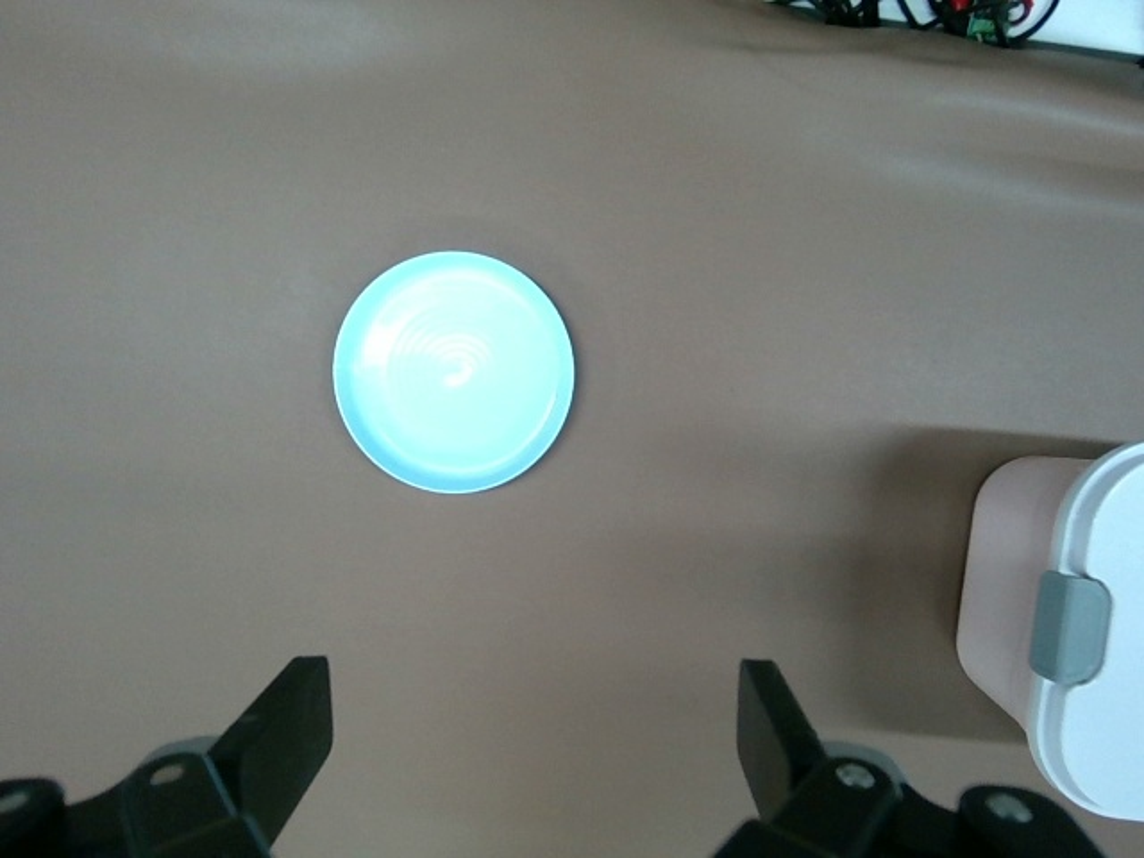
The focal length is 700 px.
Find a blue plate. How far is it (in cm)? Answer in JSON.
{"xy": [454, 370], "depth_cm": 54.5}
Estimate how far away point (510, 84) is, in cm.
53.5
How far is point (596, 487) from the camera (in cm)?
55.7
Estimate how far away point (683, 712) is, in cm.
57.1
